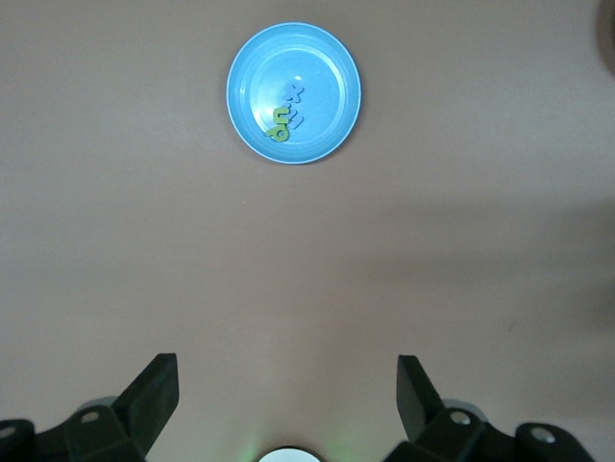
**Tell me if the blue plate at (332, 83) is beyond 20 cm from the camera. Answer in JSON.**
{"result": true}

**As seen in the photo, which lies farther from the camera: the point at (61, 302) or the point at (490, 114)? Answer in JSON.**
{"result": "point at (61, 302)"}

**i need the depth for the point at (345, 286)
Answer in centimetres. Answer in JSON.**
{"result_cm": 62.7}

**What's the range from the camera to the point at (236, 154)? Answer in centimetres. Answer in JSON.**
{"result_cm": 59.0}

**What's the distance to the point at (471, 41) from the camera position? Answer in centimetres. Answer in JSON.**
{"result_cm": 54.6}

**Estimate, in the real 3D scene, the distance from the point at (345, 286) to the blue plate at (332, 83). Answer in centimetres. Answer in JSON.**
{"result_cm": 32.2}

**How far from the camera would you say the point at (562, 334) is? Answer in centimetres. Answer in JSON.**
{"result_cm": 63.0}

**In this picture, how far from the camera is the point at (92, 146)? Answer in centimetres. Answer in JSON.**
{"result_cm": 59.6}

